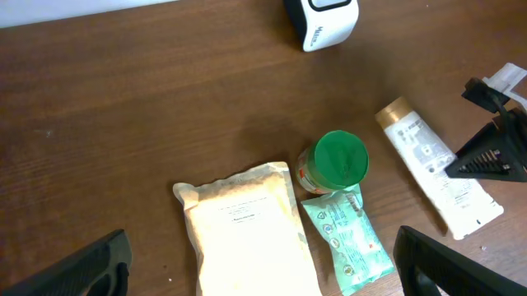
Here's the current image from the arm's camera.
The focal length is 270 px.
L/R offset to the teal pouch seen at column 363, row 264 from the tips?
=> 4.8 in to the right.
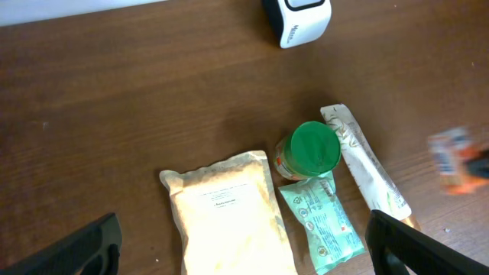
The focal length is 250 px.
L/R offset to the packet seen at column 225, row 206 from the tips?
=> 1.0 in to the left.
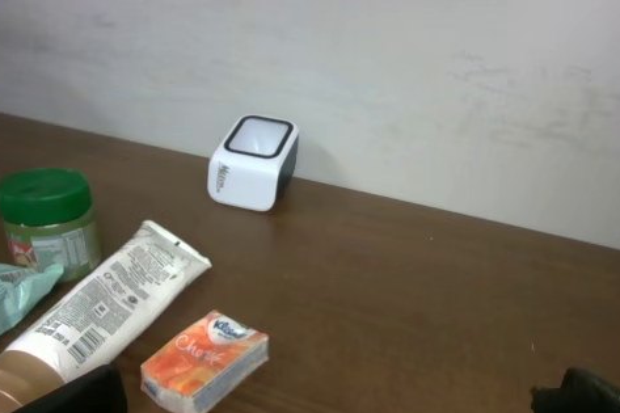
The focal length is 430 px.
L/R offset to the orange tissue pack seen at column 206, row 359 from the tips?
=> 3.5 in to the left.
